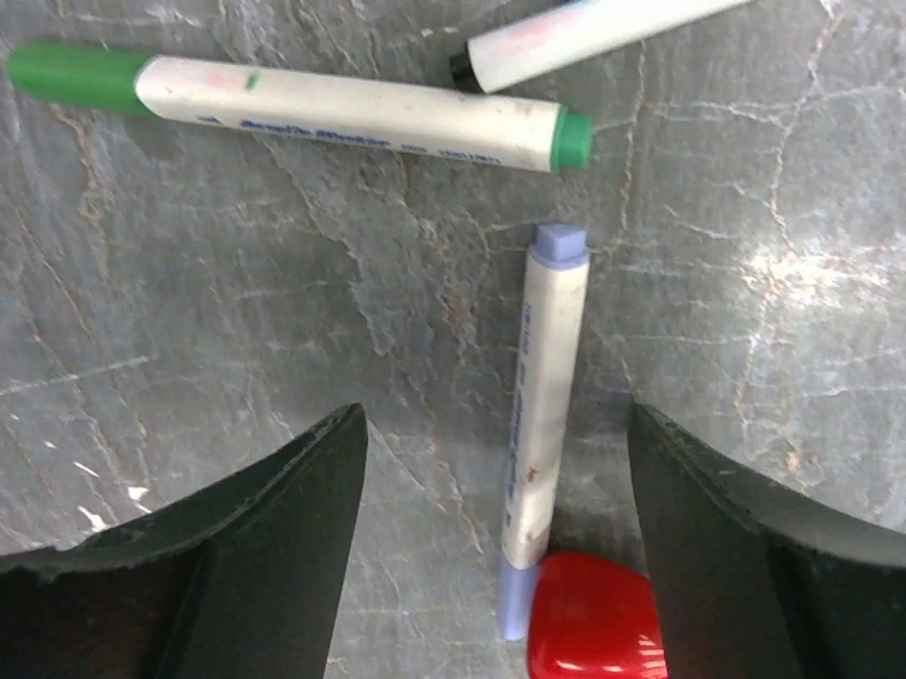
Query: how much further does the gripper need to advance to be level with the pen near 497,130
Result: Around 1.0 in forward.
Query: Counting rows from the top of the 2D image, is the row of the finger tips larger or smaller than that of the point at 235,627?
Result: The row number is smaller for the finger tips.
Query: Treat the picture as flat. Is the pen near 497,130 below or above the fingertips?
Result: The pen near 497,130 appears above the fingertips in the picture.
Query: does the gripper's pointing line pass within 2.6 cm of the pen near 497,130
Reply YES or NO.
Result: NO.
